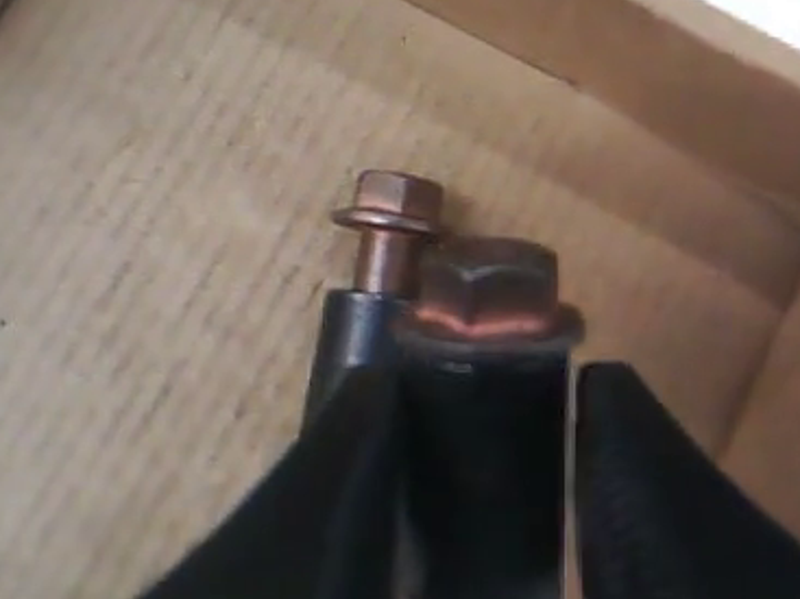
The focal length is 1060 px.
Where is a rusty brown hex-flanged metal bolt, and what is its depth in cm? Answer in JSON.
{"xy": [393, 214], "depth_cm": 17.6}
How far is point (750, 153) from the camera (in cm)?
17.8
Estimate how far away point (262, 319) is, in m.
0.18
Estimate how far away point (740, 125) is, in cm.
17.2
